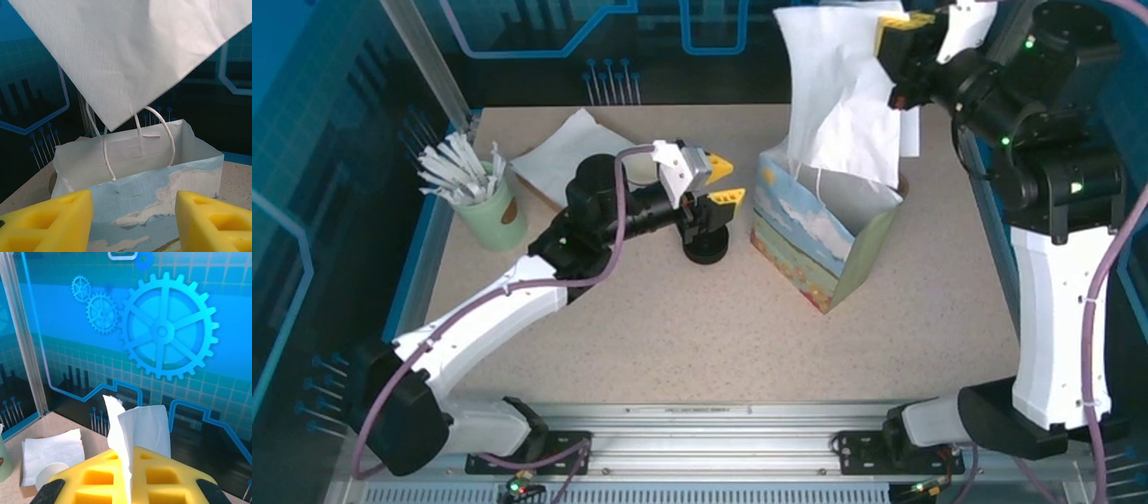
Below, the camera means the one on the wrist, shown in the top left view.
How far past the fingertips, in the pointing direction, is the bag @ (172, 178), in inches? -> 5 in
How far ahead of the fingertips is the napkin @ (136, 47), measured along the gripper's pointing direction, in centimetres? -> 9 cm
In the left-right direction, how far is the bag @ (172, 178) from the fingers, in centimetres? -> Right 5 cm
